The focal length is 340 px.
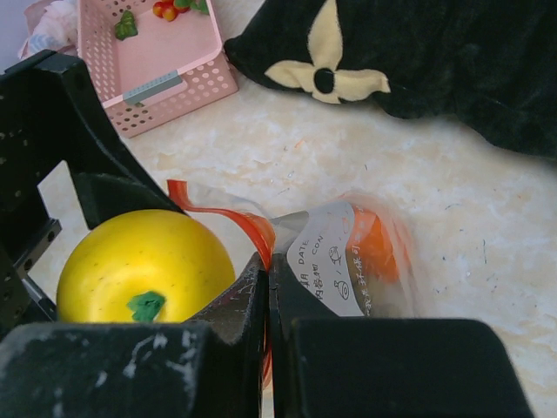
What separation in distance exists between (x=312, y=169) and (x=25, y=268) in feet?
1.025

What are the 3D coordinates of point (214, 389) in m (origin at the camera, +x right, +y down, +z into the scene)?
(-0.006, 0.018, 0.034)

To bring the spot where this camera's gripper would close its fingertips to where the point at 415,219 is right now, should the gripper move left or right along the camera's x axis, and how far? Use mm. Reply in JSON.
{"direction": "right", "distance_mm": 152}

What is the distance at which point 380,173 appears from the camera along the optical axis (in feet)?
1.298

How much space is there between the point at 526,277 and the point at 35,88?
40.2 cm

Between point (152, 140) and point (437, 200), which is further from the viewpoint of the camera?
point (152, 140)

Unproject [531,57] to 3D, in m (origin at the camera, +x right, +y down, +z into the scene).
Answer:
(0.203, -0.124, 0.270)

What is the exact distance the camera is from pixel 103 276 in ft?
0.436

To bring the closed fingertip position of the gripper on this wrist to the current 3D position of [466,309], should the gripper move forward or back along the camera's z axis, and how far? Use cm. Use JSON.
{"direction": "forward", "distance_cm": 17.6}

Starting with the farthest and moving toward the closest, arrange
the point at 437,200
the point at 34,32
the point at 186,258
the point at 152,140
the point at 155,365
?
1. the point at 34,32
2. the point at 152,140
3. the point at 437,200
4. the point at 186,258
5. the point at 155,365

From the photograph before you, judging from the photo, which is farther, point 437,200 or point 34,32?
point 34,32

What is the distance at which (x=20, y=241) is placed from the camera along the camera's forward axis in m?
0.176

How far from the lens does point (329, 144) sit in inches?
16.82

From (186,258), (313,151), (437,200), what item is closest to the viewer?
(186,258)

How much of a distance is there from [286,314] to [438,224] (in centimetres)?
32.6

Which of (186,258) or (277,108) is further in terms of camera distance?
(277,108)

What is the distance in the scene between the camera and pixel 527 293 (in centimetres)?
31.6

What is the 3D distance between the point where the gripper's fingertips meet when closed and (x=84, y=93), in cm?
11.5

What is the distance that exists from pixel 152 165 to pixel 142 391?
0.498 m

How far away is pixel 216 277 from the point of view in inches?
5.98

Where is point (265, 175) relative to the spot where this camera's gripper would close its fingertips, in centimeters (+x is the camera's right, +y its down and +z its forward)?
(-1.2, -6.7, 28.7)

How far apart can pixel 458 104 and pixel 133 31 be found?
1.806 feet

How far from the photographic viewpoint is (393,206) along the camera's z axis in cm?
37.9

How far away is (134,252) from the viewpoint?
0.137 m

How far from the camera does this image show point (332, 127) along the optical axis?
0.434 m

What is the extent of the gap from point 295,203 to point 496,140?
216mm

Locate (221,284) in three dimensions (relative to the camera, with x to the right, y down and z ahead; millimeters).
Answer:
(-26, 33, 154)
